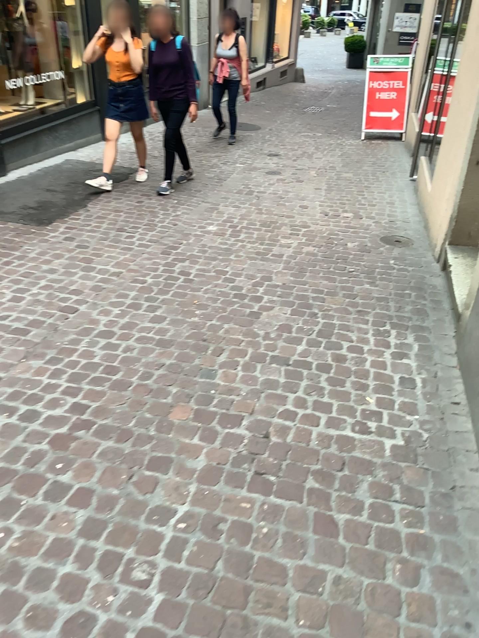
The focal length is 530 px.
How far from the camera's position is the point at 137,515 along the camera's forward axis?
181 centimetres

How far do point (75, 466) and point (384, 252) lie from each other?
2.89 m

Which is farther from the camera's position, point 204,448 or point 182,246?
point 182,246

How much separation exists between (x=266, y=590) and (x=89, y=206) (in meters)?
3.86

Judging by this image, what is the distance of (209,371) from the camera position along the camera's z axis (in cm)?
259

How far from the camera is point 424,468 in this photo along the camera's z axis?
203cm

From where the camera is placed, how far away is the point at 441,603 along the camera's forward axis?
155 centimetres

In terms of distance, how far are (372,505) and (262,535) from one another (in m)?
0.41

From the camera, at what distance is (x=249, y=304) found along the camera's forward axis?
10.6 ft

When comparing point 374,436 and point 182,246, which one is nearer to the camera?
point 374,436

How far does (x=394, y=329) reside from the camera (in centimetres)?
298

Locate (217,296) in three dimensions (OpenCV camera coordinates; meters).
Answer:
(-0.13, -0.10, 3.31)

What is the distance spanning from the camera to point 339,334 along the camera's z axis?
9.63 feet

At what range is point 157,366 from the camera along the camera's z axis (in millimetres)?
2619

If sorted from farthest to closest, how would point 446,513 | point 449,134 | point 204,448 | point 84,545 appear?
point 449,134
point 204,448
point 446,513
point 84,545

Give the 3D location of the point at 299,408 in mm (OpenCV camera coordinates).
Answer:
(270, 429, 2355)

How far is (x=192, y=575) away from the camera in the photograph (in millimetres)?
1605

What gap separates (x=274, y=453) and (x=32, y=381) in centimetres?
119

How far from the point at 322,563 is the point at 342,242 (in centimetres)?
297

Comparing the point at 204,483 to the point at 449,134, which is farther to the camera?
the point at 449,134

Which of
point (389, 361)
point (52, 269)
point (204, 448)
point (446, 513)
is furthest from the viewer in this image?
point (52, 269)

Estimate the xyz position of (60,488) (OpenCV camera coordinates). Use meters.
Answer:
(-0.64, 0.63, 1.90)

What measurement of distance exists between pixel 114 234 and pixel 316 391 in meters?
2.40
